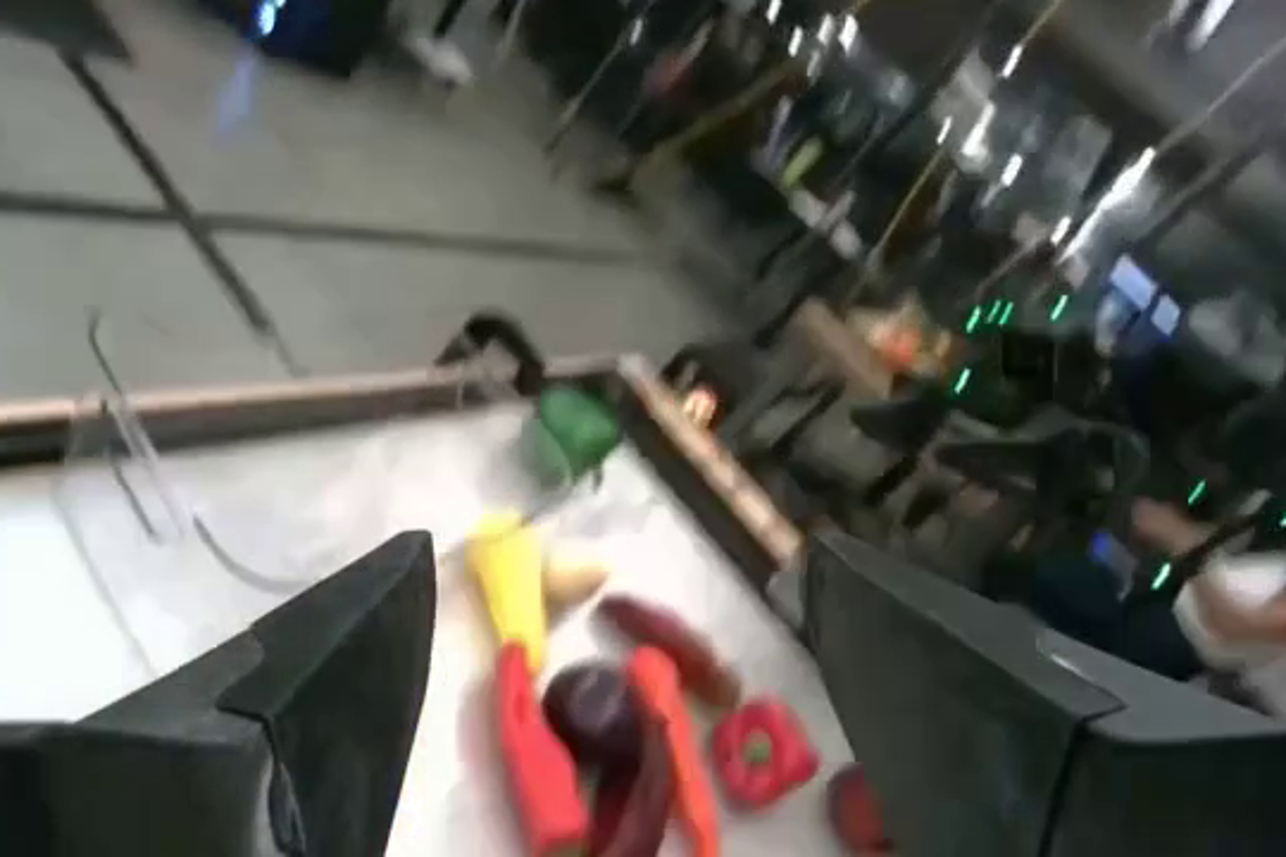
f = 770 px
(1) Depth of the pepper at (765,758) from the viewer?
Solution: roughly 53.3 cm
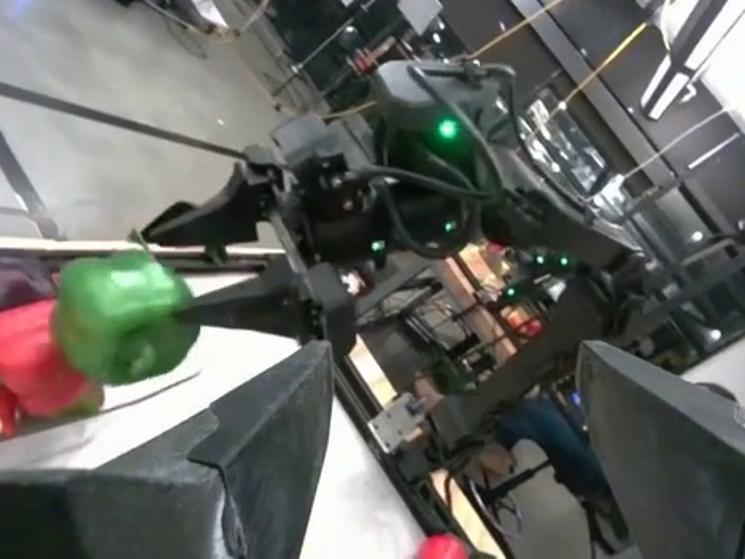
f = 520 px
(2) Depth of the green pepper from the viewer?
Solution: roughly 29.0 cm
